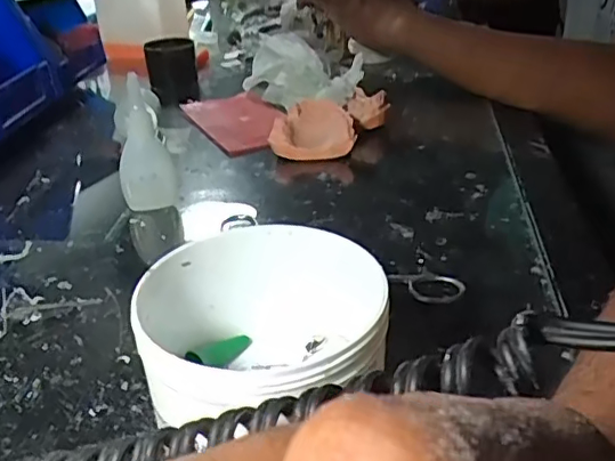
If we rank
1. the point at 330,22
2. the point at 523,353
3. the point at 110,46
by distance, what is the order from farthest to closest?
the point at 110,46
the point at 330,22
the point at 523,353

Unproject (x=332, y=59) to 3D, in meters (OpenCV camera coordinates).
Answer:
(0.028, -0.188, 0.706)

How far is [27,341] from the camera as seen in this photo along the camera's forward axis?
0.309 m

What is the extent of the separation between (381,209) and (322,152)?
0.286 ft

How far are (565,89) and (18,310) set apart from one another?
1.656ft

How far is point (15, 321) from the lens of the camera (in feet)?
1.051

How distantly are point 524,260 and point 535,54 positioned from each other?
28.7 cm

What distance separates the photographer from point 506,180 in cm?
43.6

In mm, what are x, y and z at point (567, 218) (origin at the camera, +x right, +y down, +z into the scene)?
(161, -7, 395)

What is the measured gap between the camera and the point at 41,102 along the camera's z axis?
0.528m

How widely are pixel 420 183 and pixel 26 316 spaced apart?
0.262m

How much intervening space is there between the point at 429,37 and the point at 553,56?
0.113m

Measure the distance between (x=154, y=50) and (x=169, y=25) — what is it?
93 mm

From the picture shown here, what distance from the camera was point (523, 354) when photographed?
0.113m

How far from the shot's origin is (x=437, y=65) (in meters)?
0.628

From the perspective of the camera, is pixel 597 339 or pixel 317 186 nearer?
pixel 597 339

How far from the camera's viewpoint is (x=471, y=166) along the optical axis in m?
0.460

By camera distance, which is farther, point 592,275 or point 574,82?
point 574,82

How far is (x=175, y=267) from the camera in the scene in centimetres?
25.8

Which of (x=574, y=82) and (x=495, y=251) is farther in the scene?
(x=574, y=82)

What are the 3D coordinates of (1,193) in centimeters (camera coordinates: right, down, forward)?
(-21.5, -2.6, 45.1)

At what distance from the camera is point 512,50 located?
582mm

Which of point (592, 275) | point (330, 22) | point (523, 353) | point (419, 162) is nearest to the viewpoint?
point (523, 353)
